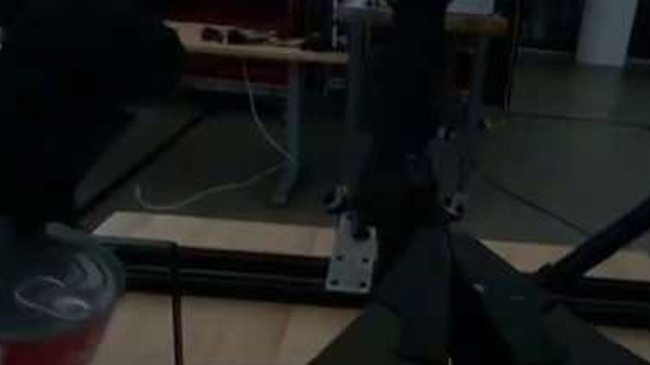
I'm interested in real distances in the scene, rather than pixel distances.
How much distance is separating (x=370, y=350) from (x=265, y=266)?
2.016ft

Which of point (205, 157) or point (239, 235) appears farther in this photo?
point (205, 157)

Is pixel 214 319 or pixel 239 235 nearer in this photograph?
pixel 214 319

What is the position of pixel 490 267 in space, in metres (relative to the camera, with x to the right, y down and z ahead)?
(0.026, 0.013, 0.084)

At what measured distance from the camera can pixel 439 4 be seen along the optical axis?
0.512 m

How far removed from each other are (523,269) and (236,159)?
2858mm

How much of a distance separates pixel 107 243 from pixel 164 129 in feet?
10.691

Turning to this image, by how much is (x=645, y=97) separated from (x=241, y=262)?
5103 millimetres

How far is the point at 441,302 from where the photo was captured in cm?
7.4

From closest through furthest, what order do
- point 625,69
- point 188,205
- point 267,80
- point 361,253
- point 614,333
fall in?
point 614,333, point 361,253, point 188,205, point 267,80, point 625,69

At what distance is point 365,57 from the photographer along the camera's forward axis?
2534 mm

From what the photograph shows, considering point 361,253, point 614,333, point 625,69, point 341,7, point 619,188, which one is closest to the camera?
point 614,333

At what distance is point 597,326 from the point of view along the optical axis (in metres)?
0.588

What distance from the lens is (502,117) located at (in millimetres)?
4356

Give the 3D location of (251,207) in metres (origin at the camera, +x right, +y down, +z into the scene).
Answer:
(-0.348, 0.121, 2.832)

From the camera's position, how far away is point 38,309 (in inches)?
11.00

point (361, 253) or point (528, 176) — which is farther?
point (528, 176)

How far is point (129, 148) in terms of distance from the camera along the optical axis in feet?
11.579

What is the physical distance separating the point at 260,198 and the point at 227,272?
2.293m

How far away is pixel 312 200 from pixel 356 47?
83.5cm

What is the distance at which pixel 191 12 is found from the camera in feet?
11.362

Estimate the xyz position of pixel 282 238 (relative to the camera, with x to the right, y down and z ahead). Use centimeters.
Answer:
(-5.3, 7.3, 75.4)

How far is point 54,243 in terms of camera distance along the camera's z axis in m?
0.306
